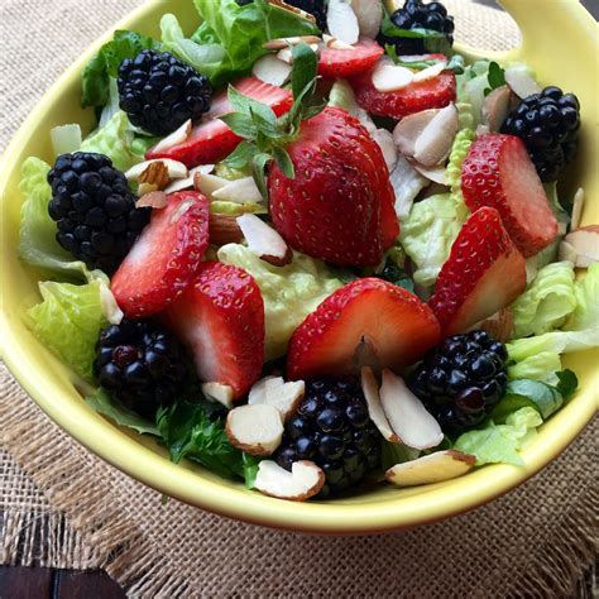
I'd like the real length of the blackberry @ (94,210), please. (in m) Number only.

0.029

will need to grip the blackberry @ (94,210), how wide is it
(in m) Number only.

0.019

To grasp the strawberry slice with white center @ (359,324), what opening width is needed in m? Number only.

0.020

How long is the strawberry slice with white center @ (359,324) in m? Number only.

0.034

